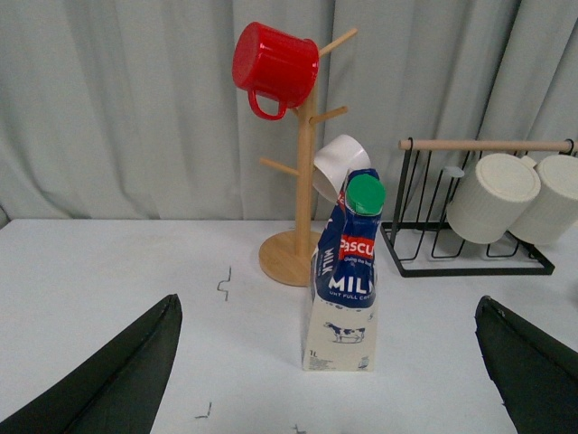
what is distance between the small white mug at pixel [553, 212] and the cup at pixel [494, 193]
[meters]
About 0.09m.
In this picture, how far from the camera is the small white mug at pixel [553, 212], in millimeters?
About 442mm.
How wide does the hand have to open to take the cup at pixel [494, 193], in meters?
About 0.08m.
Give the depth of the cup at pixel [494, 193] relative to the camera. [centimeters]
About 42cm.
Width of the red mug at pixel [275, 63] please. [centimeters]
About 9cm.
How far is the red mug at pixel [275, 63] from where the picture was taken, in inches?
About 14in.
